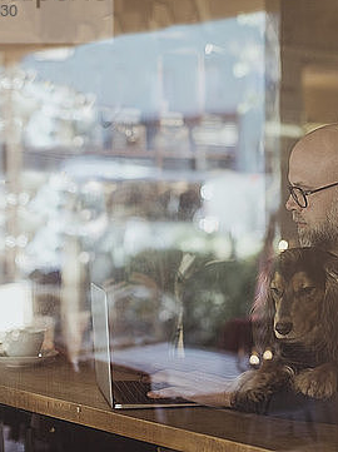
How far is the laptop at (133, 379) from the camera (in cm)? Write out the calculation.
Edges: (90, 283), (186, 406)
Physical span ≈ 24.2 cm
Apparent span = √((186 - 90)² + (406 - 283)²) = 156 px
Focal length ≈ 960 px
Depth = focal length · physical span / apparent span = 960 · 24.2 / 156 = 148.9 cm
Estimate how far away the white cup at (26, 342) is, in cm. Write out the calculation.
Edges: (3, 343), (43, 343)
Physical span ≈ 6.7 cm
Apparent span = 43 - 3 = 40 px
Depth = focal length · physical span / apparent span = 960 · 6.7 / 40 = 160.8 cm
